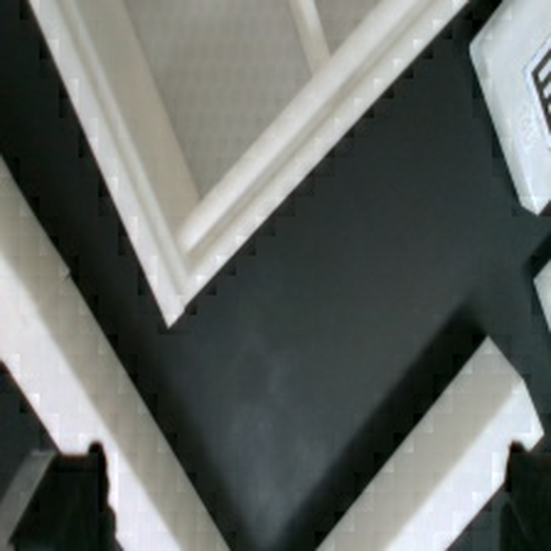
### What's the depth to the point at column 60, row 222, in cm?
18.6 cm

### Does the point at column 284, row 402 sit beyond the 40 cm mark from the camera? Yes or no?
no

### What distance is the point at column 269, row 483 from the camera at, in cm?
21.4 cm

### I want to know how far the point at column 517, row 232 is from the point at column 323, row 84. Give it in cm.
12.7 cm

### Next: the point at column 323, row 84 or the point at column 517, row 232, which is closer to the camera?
the point at column 323, row 84

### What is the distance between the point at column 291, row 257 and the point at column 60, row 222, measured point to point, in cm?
11.1 cm

